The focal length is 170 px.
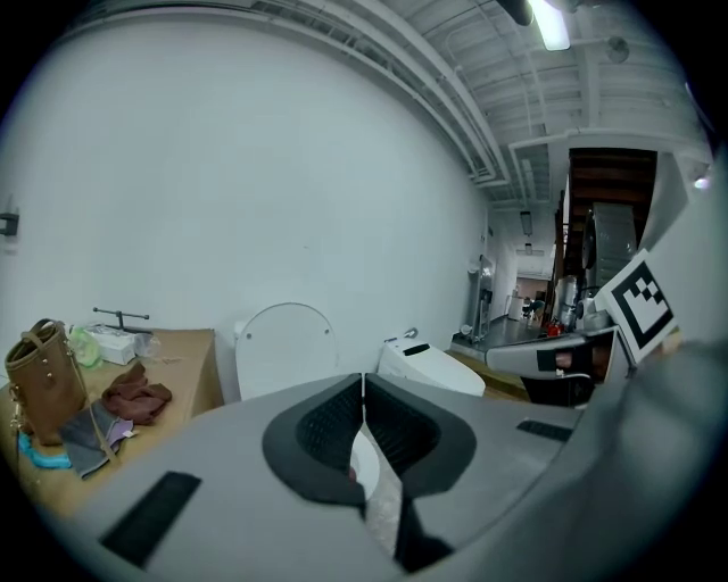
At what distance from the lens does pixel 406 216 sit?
118.0 centimetres

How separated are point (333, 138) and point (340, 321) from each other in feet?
3.404

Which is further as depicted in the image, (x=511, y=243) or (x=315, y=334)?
(x=511, y=243)

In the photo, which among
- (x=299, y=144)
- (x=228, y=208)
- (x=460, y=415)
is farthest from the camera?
(x=299, y=144)

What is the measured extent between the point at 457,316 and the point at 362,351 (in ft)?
4.912

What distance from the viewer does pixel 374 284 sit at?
42.17 inches

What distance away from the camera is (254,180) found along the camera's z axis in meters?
0.590

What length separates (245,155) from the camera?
53.7 cm

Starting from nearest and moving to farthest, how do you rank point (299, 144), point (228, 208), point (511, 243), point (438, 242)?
point (228, 208), point (299, 144), point (438, 242), point (511, 243)

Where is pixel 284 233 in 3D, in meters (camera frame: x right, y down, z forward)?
(-0.346, -0.258, 0.716)

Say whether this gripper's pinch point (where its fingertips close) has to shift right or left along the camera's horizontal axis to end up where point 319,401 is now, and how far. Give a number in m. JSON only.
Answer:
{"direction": "left", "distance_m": 0.029}

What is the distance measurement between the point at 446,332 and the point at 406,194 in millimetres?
1503

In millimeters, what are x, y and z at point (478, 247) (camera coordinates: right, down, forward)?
(1710, -643, 2213)

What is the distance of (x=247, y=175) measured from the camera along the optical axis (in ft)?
1.860

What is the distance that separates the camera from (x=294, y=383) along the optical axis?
57.1 centimetres

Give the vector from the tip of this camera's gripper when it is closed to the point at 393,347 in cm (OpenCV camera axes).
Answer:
(19.1, 30.9, 95.2)

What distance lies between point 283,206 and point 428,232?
3.738 ft

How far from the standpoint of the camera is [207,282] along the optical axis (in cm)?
54.9

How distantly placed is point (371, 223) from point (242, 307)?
2.683 ft

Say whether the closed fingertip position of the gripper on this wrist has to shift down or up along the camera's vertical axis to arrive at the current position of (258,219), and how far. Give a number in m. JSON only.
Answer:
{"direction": "up", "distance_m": 0.355}

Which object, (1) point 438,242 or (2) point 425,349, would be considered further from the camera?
(1) point 438,242

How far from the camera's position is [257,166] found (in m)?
0.583

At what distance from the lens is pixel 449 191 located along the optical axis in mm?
1561

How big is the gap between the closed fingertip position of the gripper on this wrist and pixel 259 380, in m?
0.582

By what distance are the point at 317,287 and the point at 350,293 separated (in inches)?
8.06

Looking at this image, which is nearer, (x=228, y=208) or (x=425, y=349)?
(x=228, y=208)

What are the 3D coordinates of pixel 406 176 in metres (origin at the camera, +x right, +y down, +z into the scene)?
(0.336, -0.859, 1.133)
